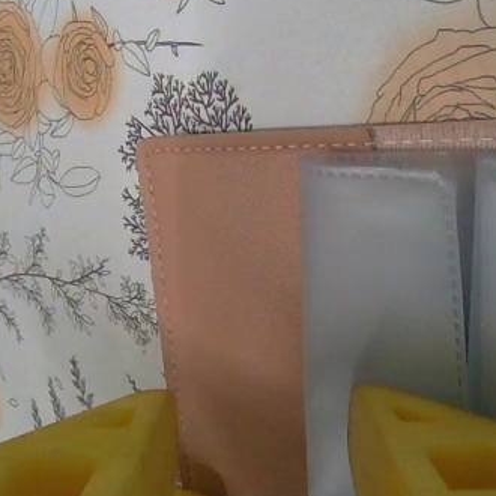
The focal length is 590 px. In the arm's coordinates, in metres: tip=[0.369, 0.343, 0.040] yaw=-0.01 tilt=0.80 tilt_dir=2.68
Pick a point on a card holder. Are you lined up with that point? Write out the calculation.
Card holder: at (384, 322)
Where the gripper would land, going straight down: (325, 382)
Offset right in the picture ≈ 0.012 m
Offset up in the picture ≈ 0.014 m
Picture right, in the arm's axes = (cos(yaw), sin(yaw)) = (cos(-0.01), sin(-0.01)) = (1.000, -0.010)
Picture up, in the arm's axes = (-sin(yaw), cos(yaw)) = (0.010, 1.000)
Move = offset right · picture right + offset up · picture up = 0.012 · (1.000, -0.010) + 0.014 · (0.010, 1.000) = (0.012, 0.014) m
New position = tip + move = (0.369, 0.343) + (0.012, 0.014) = (0.381, 0.357) m
Length of the move = √(0.012² + 0.014²) = 0.018 m
Lined up (within 0.02 m)? 0.018 < 0.02, so yes
